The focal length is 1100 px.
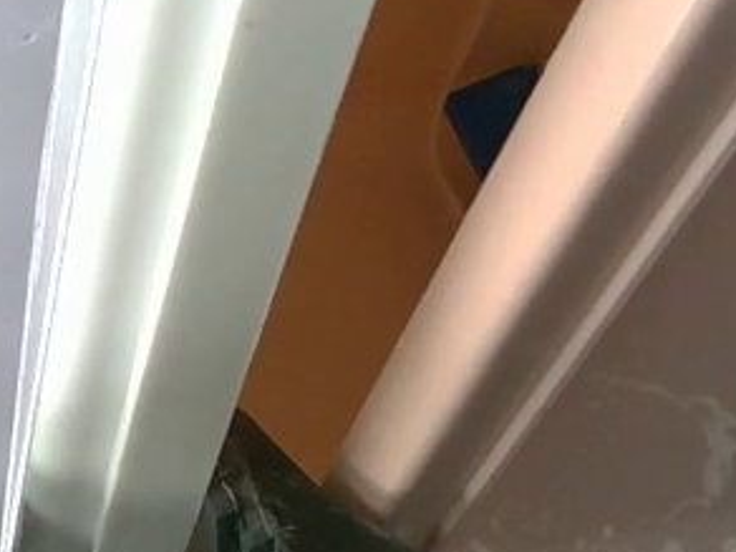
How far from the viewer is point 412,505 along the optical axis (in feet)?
0.428

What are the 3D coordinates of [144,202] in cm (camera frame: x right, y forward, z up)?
(-2.1, 10.0, 0.7)

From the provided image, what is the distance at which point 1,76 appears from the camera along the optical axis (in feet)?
2.322

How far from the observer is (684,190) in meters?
0.109

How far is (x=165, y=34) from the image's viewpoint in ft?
0.301

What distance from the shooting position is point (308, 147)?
0.097 metres

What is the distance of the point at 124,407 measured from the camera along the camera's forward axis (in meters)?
0.112

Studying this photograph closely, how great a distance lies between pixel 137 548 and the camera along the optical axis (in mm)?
123

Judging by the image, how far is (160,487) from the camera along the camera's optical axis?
0.118 meters

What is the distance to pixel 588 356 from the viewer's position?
0.124m

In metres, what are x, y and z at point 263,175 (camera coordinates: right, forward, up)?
(-0.010, 0.098, 0.009)

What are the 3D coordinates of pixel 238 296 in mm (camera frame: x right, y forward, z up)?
(-13, 105, -2)
